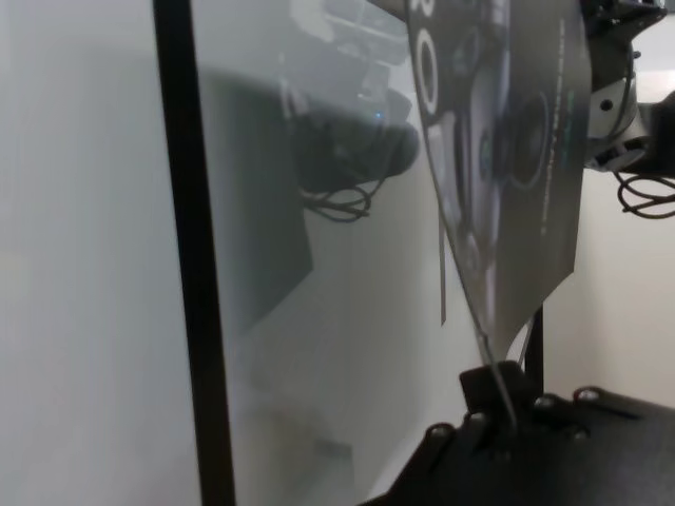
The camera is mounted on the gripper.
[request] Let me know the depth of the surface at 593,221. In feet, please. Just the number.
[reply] 4.3
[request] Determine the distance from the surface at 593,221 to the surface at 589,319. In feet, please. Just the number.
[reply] 0.7
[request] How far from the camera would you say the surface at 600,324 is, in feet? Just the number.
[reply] 4.3
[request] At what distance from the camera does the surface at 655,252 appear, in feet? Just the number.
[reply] 4.2
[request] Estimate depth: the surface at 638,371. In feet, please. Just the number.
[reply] 4.2
